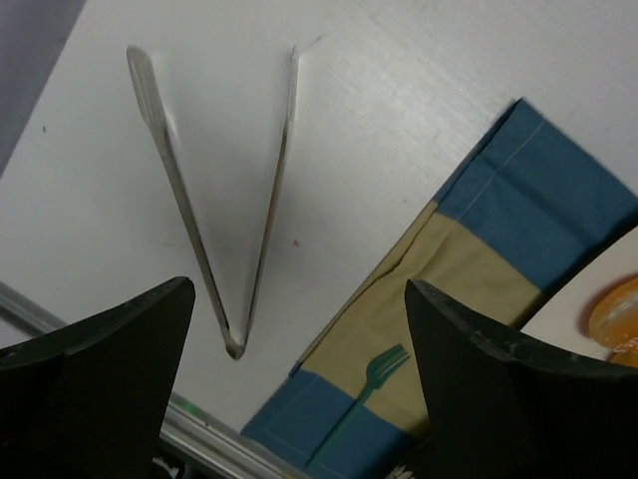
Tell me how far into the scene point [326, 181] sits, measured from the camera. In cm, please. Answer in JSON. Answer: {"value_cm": 33.6}
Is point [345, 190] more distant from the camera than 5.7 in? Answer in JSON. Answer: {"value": true}
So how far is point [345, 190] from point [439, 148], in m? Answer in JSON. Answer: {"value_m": 0.085}
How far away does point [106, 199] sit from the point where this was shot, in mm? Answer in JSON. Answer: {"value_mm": 352}
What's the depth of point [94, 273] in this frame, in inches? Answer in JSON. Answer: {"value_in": 14.7}
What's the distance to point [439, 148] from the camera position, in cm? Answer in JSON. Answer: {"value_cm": 32.3}
